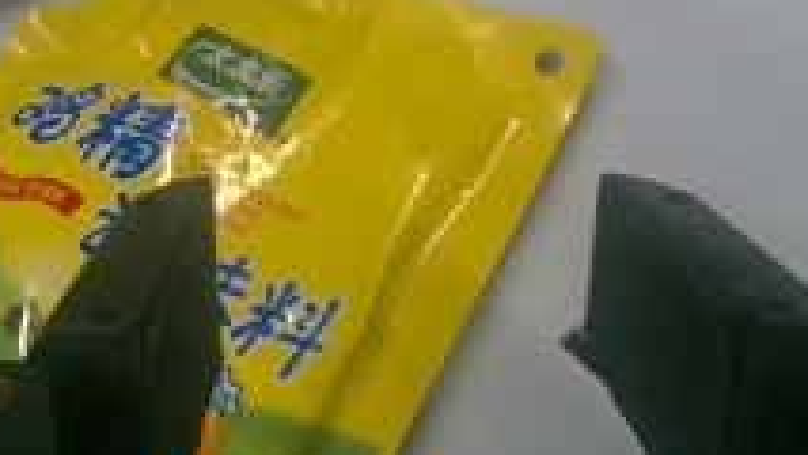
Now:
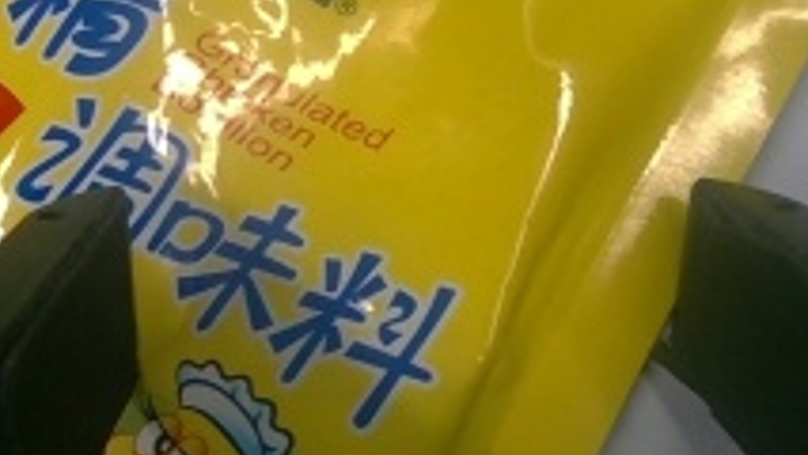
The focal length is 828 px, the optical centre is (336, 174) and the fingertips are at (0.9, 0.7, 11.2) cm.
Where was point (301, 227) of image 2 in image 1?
[251, 267]
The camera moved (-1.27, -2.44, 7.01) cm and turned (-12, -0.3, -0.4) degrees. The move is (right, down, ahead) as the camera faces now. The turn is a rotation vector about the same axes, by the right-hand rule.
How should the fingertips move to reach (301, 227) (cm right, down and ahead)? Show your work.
Match in image 1: (251, 267)
Lens distortion: small
With the camera's turn undone = (251, 267) rotated by (12, 0.3, 0.4) degrees = (255, 92)
Disparity in y = 92 - 227 = -135 px
Pixels from centre = 92 - 174 = -82 px
Depth = (focal length * move down - pixels from centre * move ahead) / disparity = (828 * (-2.44) - (-82) * 7.01) / (-135) = (-2020.32 - (-574.82)) / (-135) = -1445.5 / (-135) = 10.7 cm
Right of the camera = (x - centre x) * depth / focal length = (301 - 336) * 10.7 / 828 = -0.5 cm
Down from the camera = (y - centre y) * depth / focal length = (227 - 174) * 10.7 / 828 = 0.7 cm
Offset = (right, down, depth) - fingertips = (-0.5, 0.7, 10.7) - (0.9, 0.7, 11.2) = (-1.4, 0.0, -0.5) cm
Would closing now pinch that exact spot? yes
